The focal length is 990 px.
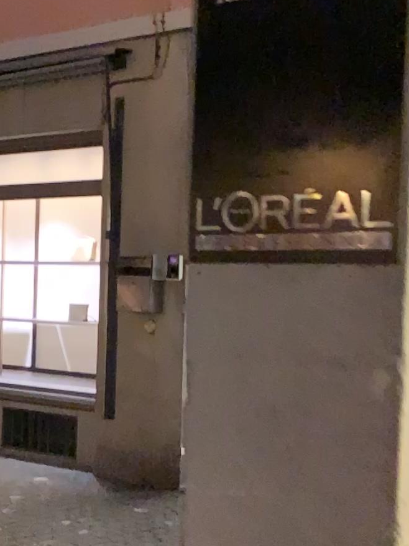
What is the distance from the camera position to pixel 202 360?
152 centimetres

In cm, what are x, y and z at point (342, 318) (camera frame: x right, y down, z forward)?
(19, 6, 141)

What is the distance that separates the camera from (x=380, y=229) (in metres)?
1.38

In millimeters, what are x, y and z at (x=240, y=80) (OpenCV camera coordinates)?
(53, -288, 1497)

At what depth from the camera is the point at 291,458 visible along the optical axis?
4.74 feet

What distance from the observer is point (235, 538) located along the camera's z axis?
4.87 feet

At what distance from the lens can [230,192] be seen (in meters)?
1.49

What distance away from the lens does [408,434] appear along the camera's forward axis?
137cm

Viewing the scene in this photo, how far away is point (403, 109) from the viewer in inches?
53.6

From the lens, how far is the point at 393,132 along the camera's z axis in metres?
1.37

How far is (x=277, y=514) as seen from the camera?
145 centimetres

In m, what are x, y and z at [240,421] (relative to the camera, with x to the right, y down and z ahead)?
(0.05, 0.22, 1.49)
